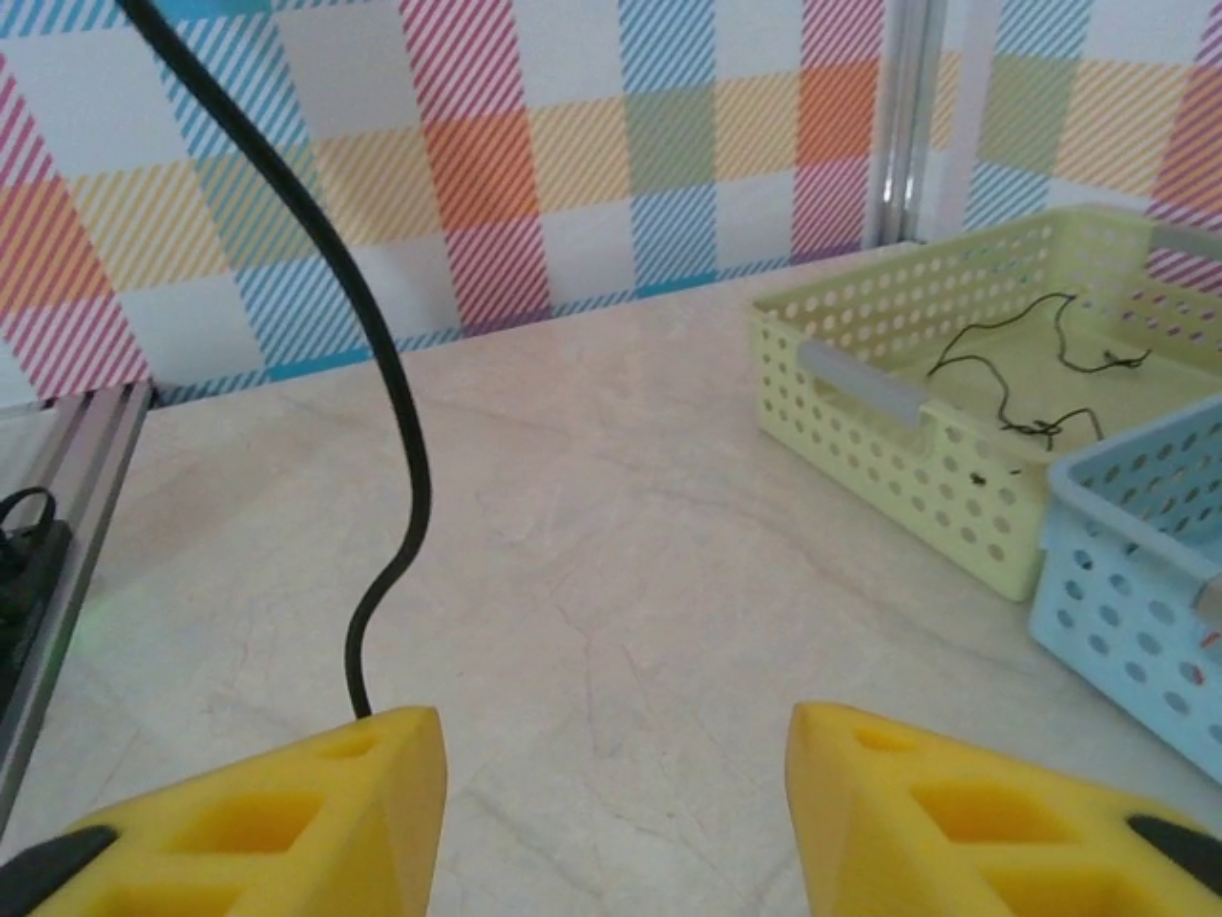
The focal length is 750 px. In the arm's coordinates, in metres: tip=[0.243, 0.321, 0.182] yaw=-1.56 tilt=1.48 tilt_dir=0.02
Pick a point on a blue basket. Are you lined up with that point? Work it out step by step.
Blue basket: pixel (1146, 574)
Going straight down, the gripper lands: below the picture
Error right in the picture ≈ 0.171 m
Error up in the picture ≈ 0.131 m
Picture right, in the arm's axes = (cos(yaw), sin(yaw)) = (cos(-1.56), sin(-1.56)) = (0.011, -1.000)
Picture up, in the arm's axes = (-sin(yaw), cos(yaw)) = (1.000, 0.011)
Move = error right × picture right + error up × picture up = 0.171 × (0.011, -1.000) + 0.131 × (1.000, 0.011) = (0.133, -0.170) m
Goal = tip + move = (0.243, 0.321) + (0.133, -0.170) = (0.376, 0.151) m
Distance to move = √(0.133² + (-0.170)²) = 0.216 m
Lined up (within 0.02 m)? 0.216 ≥ 0.02, so no
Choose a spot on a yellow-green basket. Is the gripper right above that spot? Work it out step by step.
Yellow-green basket: pixel (898, 432)
Going straight down, the gripper lands: below the picture
Error right in the picture ≈ 0.128 m
Error up in the picture ≈ 0.245 m
Picture right, in the arm's axes = (cos(yaw), sin(yaw)) = (cos(-1.56), sin(-1.56)) = (0.011, -1.000)
Picture up, in the arm's axes = (-sin(yaw), cos(yaw)) = (1.000, 0.011)
Move = error right × picture right + error up × picture up = 0.128 × (0.011, -1.000) + 0.245 × (1.000, 0.011) = (0.246, -0.125) m
Goal = tip + move = (0.243, 0.321) + (0.246, -0.125) = (0.489, 0.196) m
Distance to move = √(0.246² + (-0.125)²) = 0.276 m
Lined up (within 0.02 m)? 0.276 ≥ 0.02, so no
